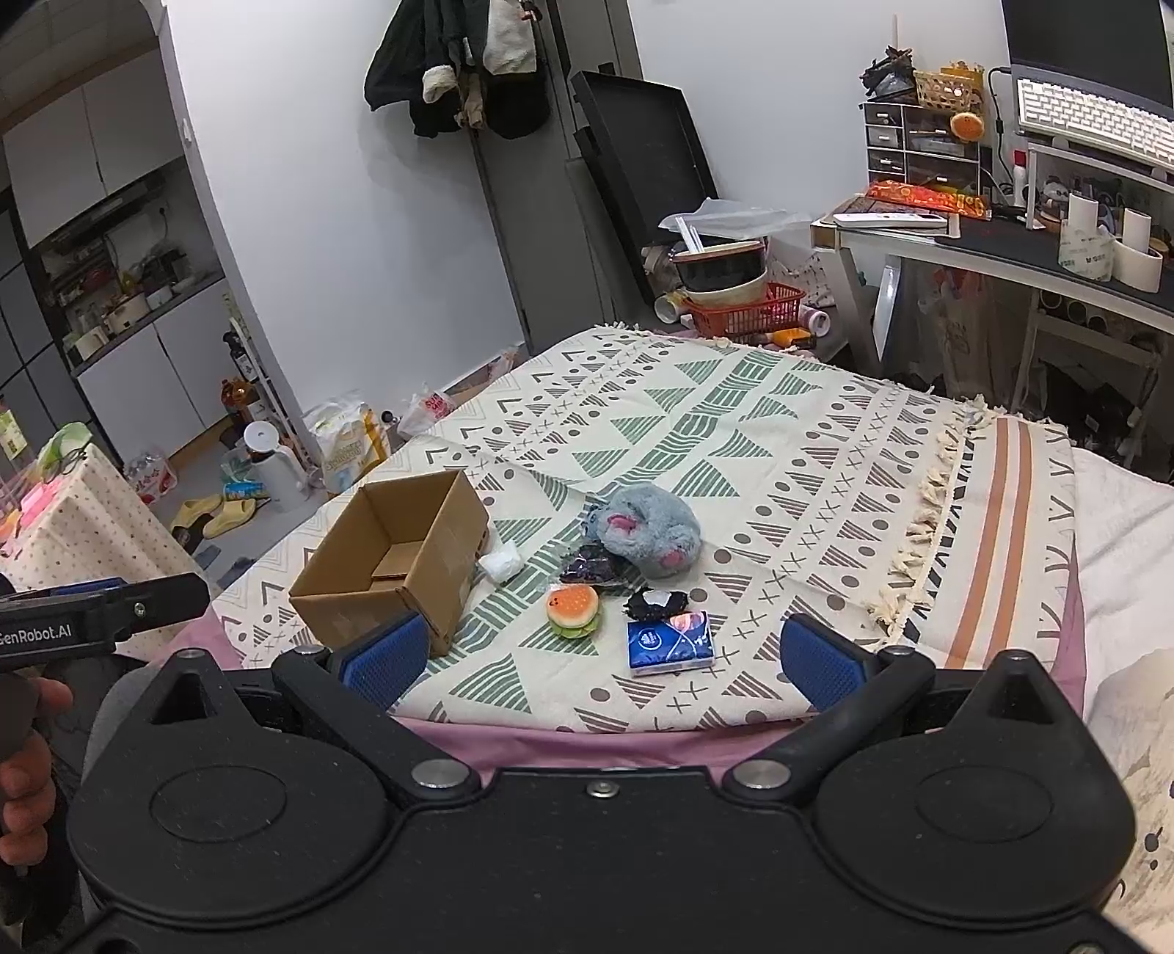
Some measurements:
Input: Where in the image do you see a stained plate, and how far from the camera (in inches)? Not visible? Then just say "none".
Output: none
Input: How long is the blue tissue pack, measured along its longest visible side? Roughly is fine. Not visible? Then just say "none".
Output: 3 inches
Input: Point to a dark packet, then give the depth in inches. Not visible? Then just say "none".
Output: (591, 567), 21 inches
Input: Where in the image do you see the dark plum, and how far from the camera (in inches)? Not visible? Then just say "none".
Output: none
